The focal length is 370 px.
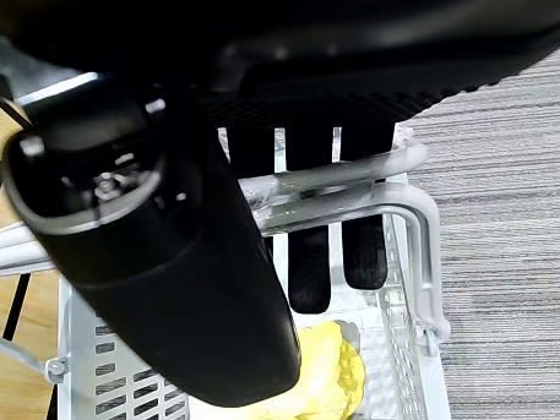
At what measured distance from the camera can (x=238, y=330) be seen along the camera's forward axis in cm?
6.9

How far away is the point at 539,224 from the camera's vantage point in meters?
0.64

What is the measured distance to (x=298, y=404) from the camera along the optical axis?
332 mm

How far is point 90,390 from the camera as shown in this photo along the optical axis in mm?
276

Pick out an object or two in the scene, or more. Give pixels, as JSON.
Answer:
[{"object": "yellow vegetable", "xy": [320, 394]}]

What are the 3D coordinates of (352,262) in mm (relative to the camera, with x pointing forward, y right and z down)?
(124, 25, 18)

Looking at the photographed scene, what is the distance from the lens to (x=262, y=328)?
7.3 cm

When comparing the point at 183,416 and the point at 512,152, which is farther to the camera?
the point at 512,152

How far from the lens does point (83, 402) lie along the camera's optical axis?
0.881ft

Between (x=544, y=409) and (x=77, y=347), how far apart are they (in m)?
0.61

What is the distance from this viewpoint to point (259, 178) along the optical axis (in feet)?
0.33

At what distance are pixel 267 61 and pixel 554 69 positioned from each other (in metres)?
0.98

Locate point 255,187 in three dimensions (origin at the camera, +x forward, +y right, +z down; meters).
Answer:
(0.099, -0.006, -0.006)

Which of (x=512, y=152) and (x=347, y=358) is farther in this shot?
(x=512, y=152)

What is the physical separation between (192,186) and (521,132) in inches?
33.32

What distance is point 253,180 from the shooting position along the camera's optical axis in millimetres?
100

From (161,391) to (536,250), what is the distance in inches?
24.47

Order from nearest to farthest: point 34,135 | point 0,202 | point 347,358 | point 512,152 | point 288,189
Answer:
1. point 34,135
2. point 288,189
3. point 347,358
4. point 0,202
5. point 512,152
